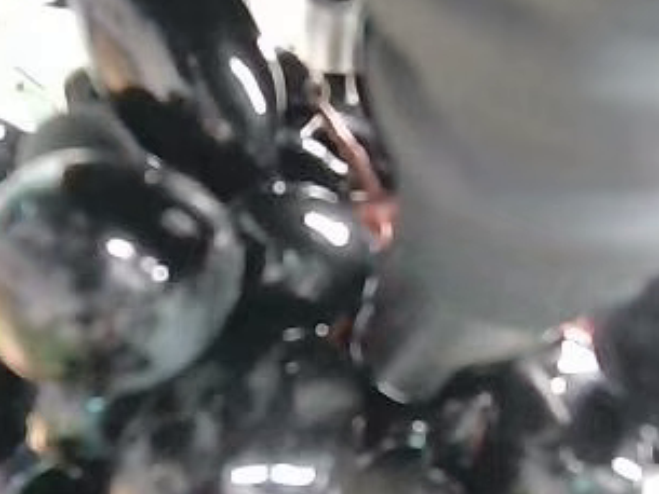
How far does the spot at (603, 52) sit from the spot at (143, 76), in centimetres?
5.1

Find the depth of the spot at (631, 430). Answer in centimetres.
9.0

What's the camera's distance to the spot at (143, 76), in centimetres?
8.2

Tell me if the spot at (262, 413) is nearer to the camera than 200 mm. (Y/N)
Y

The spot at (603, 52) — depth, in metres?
0.053

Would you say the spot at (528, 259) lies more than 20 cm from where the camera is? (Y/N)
N

